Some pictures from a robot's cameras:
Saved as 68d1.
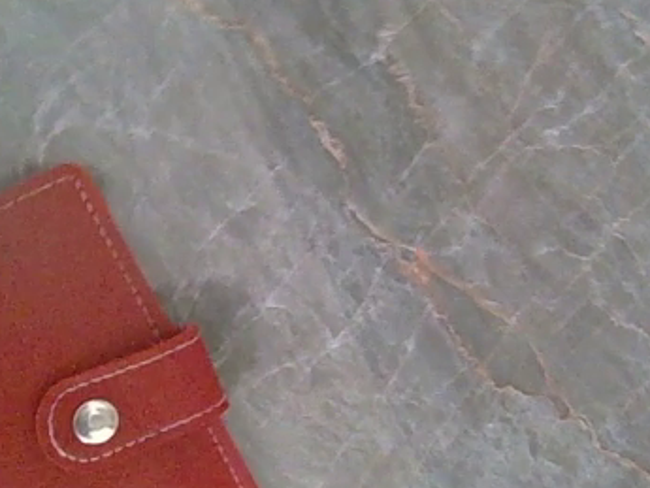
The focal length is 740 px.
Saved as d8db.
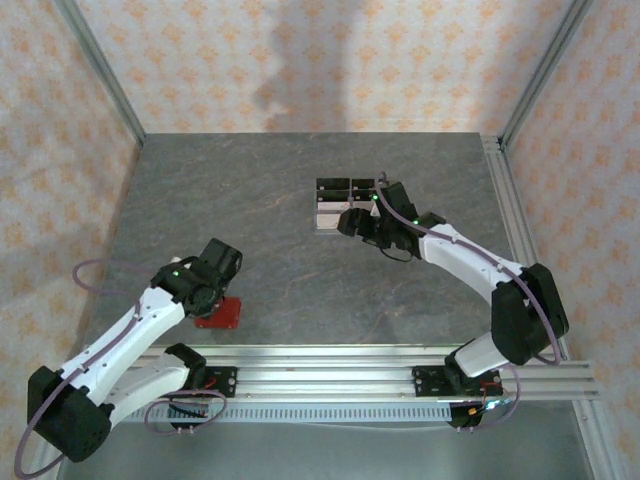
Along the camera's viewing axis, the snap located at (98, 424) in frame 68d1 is 154 millimeters out.
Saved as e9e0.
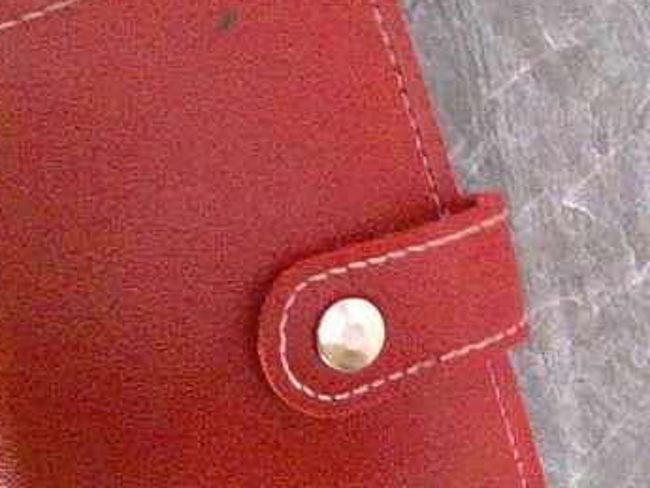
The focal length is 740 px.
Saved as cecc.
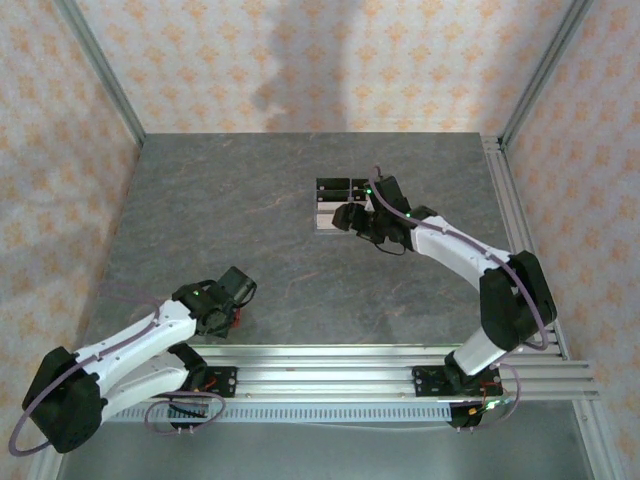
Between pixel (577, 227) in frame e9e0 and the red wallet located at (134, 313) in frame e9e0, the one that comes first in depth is the red wallet located at (134, 313) in frame e9e0.
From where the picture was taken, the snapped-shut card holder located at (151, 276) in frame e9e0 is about 87 millimeters away.
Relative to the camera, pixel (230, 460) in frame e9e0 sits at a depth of 93 millimeters.
